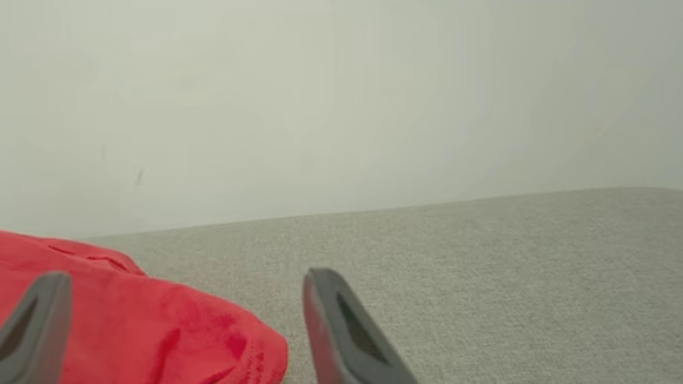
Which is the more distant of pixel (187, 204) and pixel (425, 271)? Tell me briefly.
Pixel (187, 204) is deeper.

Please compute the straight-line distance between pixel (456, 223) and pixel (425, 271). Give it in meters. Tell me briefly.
Close to 0.085 metres.

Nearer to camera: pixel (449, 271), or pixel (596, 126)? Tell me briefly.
Should be pixel (449, 271).

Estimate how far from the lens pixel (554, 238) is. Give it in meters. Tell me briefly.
0.415 metres from the camera.

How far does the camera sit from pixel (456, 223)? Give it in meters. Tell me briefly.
About 0.445 metres from the camera.

